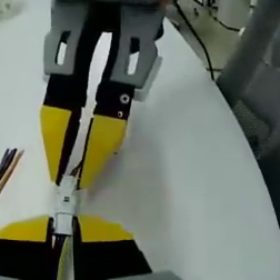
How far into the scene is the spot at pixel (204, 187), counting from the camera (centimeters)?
20.5 cm
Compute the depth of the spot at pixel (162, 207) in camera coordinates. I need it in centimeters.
18.6 cm
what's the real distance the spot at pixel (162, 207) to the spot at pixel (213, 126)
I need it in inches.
4.9 in
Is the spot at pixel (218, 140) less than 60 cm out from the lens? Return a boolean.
true
